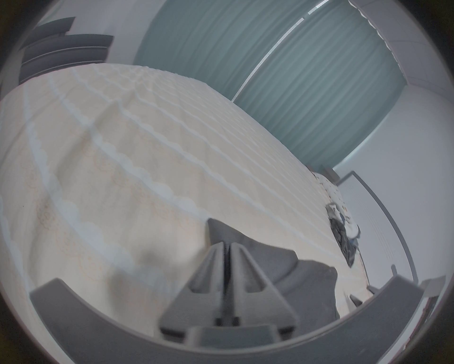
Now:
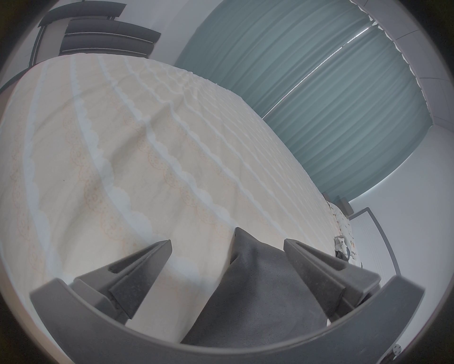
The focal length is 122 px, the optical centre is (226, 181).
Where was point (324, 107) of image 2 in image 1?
[293, 79]
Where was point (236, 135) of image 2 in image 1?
[200, 119]
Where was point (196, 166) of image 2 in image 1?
[150, 158]
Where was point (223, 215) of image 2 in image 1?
[188, 206]
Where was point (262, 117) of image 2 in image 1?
[232, 98]
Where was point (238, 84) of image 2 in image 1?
[202, 71]
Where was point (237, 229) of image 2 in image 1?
[209, 220]
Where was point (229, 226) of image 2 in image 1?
[197, 218]
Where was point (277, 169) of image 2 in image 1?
[252, 147]
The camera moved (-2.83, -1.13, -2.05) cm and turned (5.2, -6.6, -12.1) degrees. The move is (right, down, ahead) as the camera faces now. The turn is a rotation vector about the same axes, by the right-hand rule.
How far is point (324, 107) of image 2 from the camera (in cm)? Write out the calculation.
In image 1: (293, 79)
Lens distortion: too large to triangulate
Depth ≈ 101.8 cm
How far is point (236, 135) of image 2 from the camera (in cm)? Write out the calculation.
In image 1: (200, 119)
Lens distortion: too large to triangulate
Depth ≈ 33.5 cm
